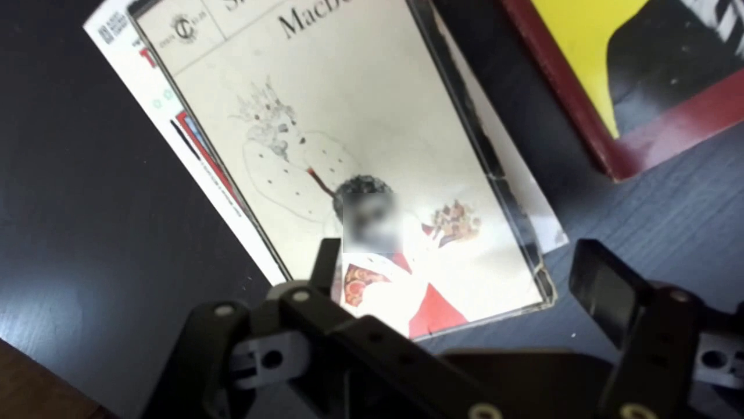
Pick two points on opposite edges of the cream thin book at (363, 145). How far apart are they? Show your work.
Physical span ≈ 11.0 cm
Edge pixels: (244, 200), (465, 99)
Span in the image = √((465 − 244)² + (200 − 99)²) = 243 px
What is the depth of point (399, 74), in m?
0.171
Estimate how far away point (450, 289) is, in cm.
19.6
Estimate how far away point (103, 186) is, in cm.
23.1
